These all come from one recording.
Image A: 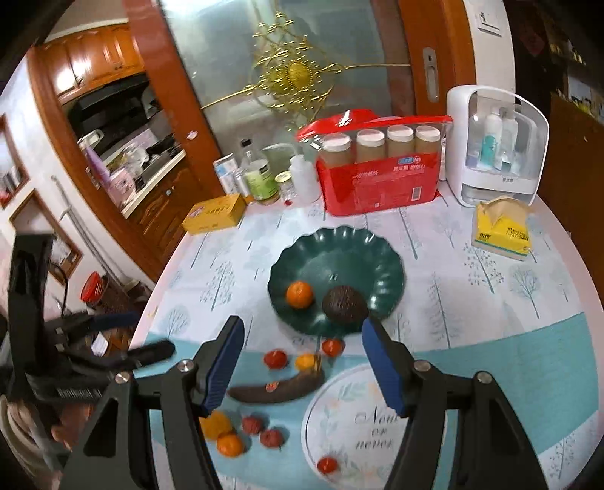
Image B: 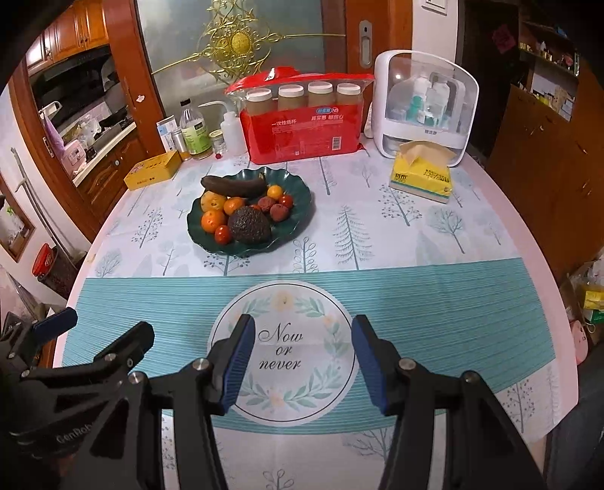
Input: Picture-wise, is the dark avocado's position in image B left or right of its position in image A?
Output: left
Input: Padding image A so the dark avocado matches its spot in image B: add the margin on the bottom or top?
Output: bottom
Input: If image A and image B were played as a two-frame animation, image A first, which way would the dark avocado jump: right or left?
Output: left
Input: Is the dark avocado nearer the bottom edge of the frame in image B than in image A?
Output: no
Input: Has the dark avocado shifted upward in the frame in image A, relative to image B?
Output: no
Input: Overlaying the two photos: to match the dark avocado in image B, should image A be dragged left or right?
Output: left
